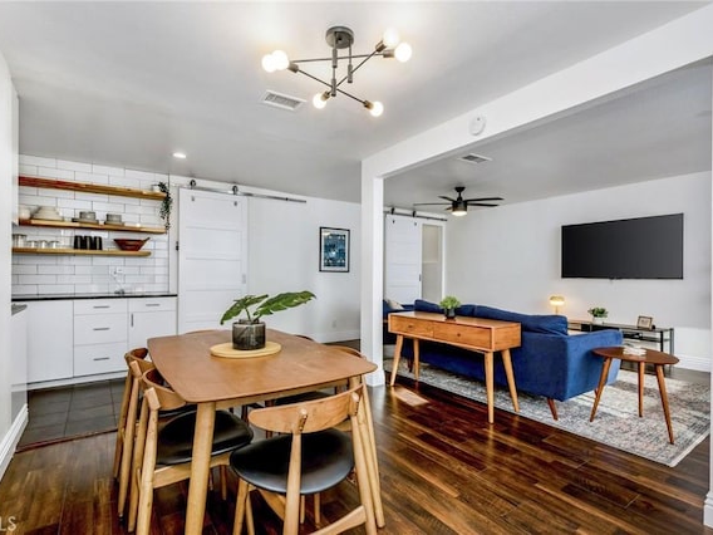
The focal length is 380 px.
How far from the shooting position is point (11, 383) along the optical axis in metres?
2.54

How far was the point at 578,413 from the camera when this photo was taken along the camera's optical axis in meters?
3.28

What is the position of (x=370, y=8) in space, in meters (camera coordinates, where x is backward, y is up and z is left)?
(-1.90, 1.28, -0.07)

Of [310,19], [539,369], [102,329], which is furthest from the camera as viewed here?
[102,329]

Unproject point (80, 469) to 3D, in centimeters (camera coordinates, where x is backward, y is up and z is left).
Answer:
(-228, -123, 168)

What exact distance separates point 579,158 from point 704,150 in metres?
1.15

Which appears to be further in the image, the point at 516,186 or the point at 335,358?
the point at 516,186

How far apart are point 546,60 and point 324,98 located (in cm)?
140

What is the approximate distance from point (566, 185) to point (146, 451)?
5.95m

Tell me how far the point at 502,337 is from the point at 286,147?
2768 mm

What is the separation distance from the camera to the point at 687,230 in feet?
16.6

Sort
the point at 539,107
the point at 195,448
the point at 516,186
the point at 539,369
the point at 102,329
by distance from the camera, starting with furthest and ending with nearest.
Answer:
1. the point at 516,186
2. the point at 102,329
3. the point at 539,369
4. the point at 539,107
5. the point at 195,448

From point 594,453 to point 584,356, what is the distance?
2.90ft

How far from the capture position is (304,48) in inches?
87.6

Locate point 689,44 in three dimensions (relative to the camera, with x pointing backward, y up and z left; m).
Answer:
(-1.98, 1.13, -1.68)

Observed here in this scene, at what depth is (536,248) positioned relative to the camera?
670cm

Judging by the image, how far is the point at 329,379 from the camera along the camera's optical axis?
1635 millimetres

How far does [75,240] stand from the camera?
4265 mm

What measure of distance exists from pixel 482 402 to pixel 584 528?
174cm

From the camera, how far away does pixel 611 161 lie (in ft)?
14.6

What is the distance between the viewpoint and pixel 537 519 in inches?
74.0

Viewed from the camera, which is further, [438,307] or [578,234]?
[578,234]
